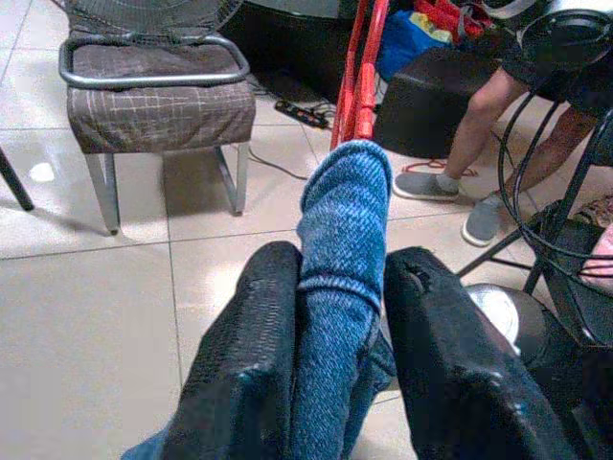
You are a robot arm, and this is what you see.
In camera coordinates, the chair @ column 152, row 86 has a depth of 34 inches.
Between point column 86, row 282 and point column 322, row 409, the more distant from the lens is point column 86, row 282.
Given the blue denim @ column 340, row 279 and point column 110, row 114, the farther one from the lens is point column 110, row 114.
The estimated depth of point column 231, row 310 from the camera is 3 inches.
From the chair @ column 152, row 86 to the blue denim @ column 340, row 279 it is 37 inches.
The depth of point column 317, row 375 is 3 inches.
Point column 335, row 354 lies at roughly 3 inches from the camera.
